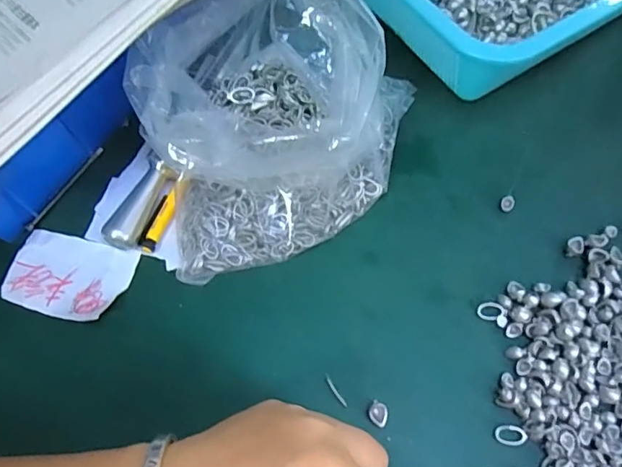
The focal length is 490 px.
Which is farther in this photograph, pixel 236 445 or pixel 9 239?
pixel 9 239

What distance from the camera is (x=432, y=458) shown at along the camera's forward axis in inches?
10.11

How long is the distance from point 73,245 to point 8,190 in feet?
0.16

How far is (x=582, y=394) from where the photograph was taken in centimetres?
26.9

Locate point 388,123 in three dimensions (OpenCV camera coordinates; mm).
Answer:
(53, -74, 340)

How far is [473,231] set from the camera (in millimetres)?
318

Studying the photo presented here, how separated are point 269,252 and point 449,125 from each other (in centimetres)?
16.0

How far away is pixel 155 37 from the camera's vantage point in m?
0.30

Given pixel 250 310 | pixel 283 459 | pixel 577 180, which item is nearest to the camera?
pixel 283 459

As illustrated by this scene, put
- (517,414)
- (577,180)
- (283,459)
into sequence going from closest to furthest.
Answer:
(283,459) < (517,414) < (577,180)

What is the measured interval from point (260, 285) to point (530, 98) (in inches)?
9.41

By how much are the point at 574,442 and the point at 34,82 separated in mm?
330

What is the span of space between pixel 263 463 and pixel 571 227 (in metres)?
0.24

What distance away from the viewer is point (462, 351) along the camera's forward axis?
0.28 m

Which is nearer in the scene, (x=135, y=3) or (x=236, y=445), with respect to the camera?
(x=236, y=445)

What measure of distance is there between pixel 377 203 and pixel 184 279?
0.433 feet

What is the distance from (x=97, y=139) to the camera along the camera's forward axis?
13.64 inches

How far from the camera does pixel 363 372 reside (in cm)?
27.9

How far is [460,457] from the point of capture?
257 mm

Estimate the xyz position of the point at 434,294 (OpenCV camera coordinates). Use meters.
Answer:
(0.075, 0.037, 0.297)

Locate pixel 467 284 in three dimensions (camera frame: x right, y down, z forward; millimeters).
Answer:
(96, 32, 302)

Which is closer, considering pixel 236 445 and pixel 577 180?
pixel 236 445

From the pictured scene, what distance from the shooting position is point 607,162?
338 millimetres
